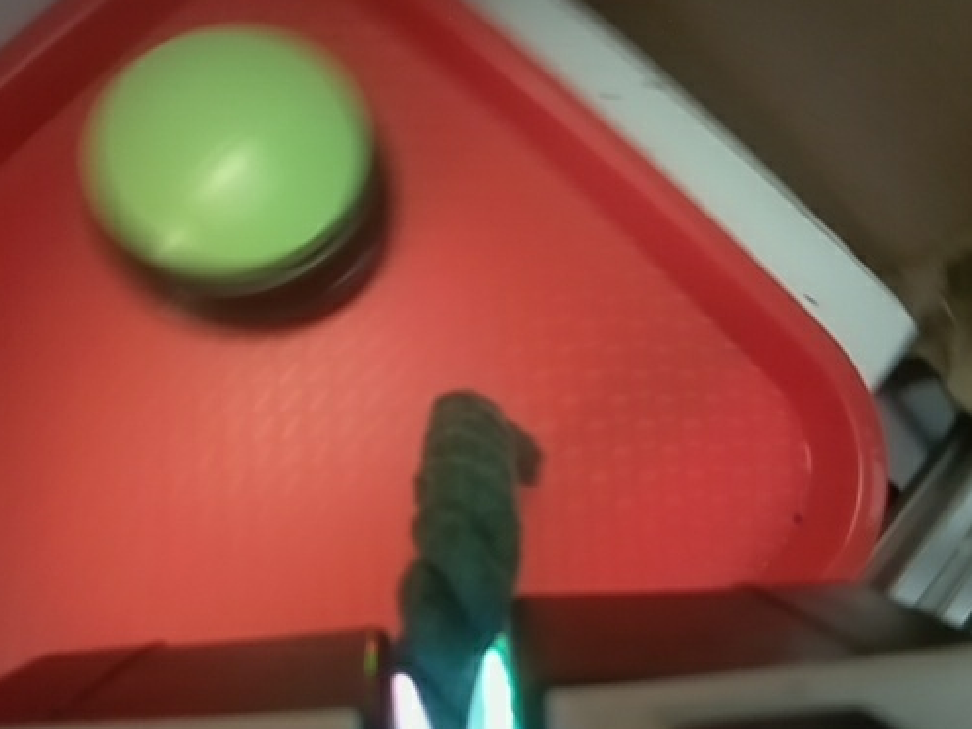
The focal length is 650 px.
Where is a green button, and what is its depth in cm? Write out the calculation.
Location: (226, 163)
Edge pixels: (104, 94), (353, 213)
Size in the image = sqrt((353 - 104)^2 + (213 - 94)^2) = 276 px
Physical size ≈ 7.2 cm
Distance from the camera = focal length * physical size / size in the image = 650 * 7.2 / 276 = 17.0 cm
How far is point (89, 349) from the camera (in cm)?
18.9
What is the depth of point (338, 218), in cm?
16.9
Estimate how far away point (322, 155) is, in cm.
16.7
